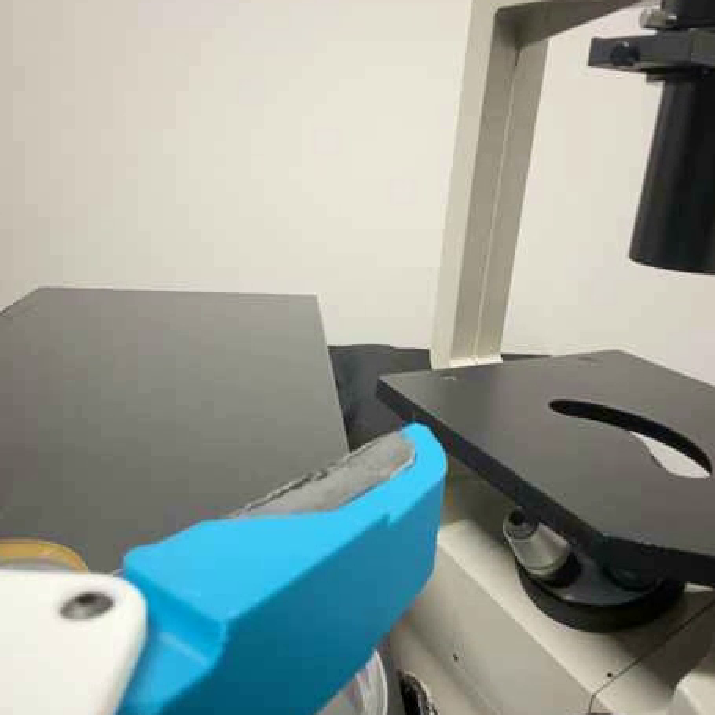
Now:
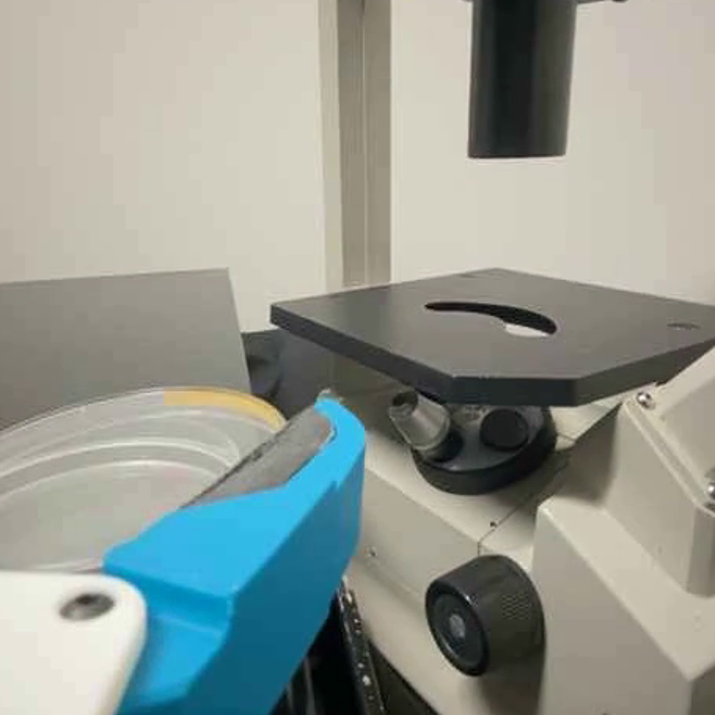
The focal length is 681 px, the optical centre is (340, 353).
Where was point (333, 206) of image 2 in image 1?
[451, 270]
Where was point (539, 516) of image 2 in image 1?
[677, 695]
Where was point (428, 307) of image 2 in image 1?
[553, 406]
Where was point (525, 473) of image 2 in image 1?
[648, 618]
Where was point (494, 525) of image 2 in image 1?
[611, 677]
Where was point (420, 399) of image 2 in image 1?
[542, 527]
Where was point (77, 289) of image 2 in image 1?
[166, 309]
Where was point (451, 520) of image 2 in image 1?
[559, 657]
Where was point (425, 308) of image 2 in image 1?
[549, 408]
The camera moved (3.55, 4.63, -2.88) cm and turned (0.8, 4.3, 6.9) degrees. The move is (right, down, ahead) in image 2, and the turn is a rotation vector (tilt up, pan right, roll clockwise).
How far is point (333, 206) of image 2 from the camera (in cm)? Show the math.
Match in image 1: (451, 270)
Lens distortion: small
Corrected for the turn = (451, 270) rotated by (-0.8, -4.3, -6.9) degrees = (389, 271)
Shift in y = 271 - 206 = 65 px
Pixels from centre = 271 - 353 = -82 px
Depth = (focal length * move down - pixels from centre * move ahead) / shift = (681 * 4.63 - (-82) * (-2.88)) / 65 = (3153.03 - 236.16) / 65 = 2916.87 / 65 = 44.9 cm
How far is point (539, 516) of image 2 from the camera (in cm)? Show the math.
Match in image 1: (677, 695)
Lens distortion: small
Corrected for the turn = (677, 695) rotated by (-0.8, -4.3, -6.9) degrees = (655, 656)
Shift in y = 656 - 516 = 140 px
Pixels from centre = 656 - 353 = 303 px
Depth = (focal length * move down - pixels from centre * move ahead) / shift = (681 * 4.63 - 303 * (-2.88)) / 140 = (3153.03 - (-872.64)) / 140 = 4025.67 / 140 = 28.8 cm
